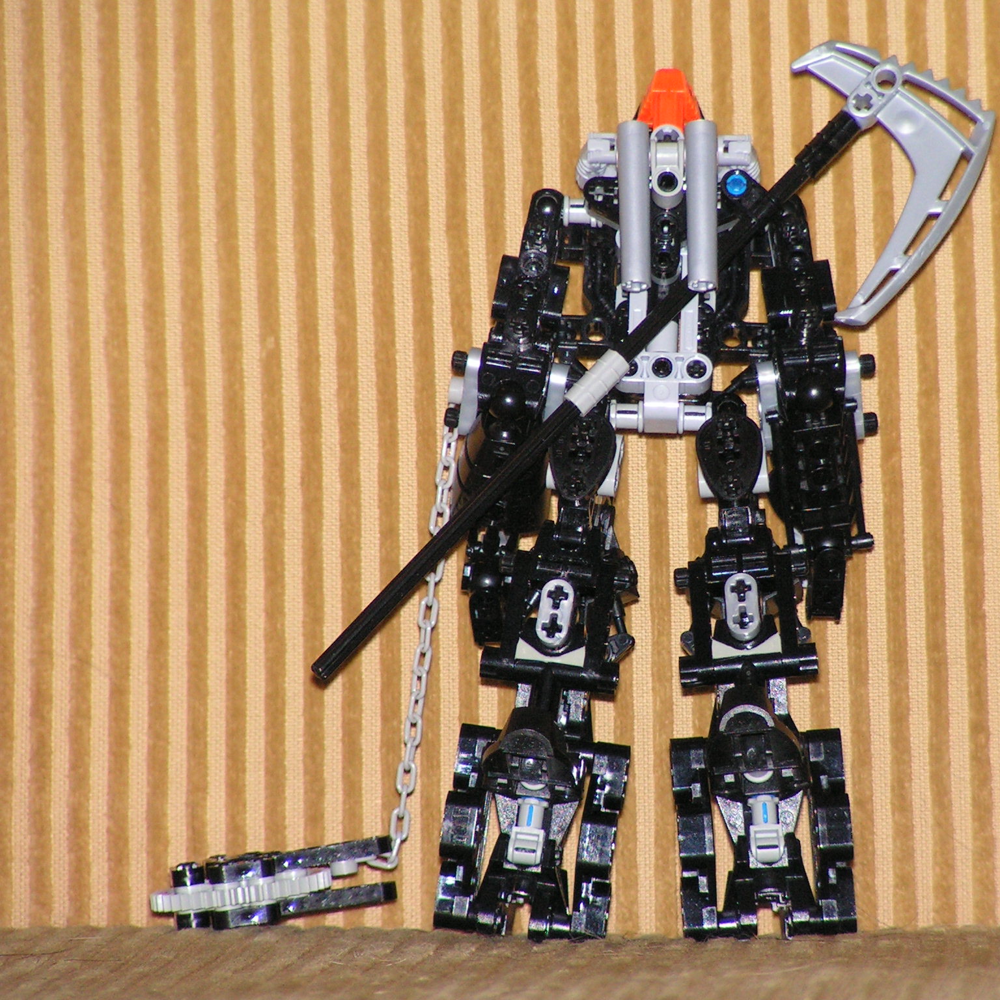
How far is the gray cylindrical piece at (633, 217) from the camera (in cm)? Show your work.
Endpoints: (633, 120), (634, 292)
Real size: about 4.0 cm
Size in pixels = sqrt((634 - 633)^2 + (292 - 120)^2) = 172 px
Focal length: about 8700 px
Depth = focal length * real size / size in pixels = 8700 * 4.0 / 172 = 202.3 cm
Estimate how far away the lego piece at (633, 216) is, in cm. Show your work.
Endpoints: (632, 120), (634, 292)
Real size: about 4.0 cm
Size in pixels = sqrt((634 - 632)^2 + (292 - 120)^2) = 172 px
Depth = focal length * real size / size in pixels = 8700 * 4.0 / 172 = 202.3 cm
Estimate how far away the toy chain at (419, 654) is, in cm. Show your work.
Endpoints: (456, 429), (383, 870)
Real size: about 10.4 cm
Size in pixels = sqrt((456 - 383)^2 + (870 - 429)^2) = 447 px
Depth = focal length * real size / size in pixels = 8700 * 10.4 / 447 = 202.4 cm
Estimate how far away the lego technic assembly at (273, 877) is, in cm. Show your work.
Endpoints: (152, 910), (393, 882)
Real size: about 5.6 cm
Size in pixels = sqrt((393 - 152)^2 + (910 - 882)^2) = 243 px
Depth = focal length * real size / size in pixels = 8700 * 5.6 / 243 = 200.5 cm
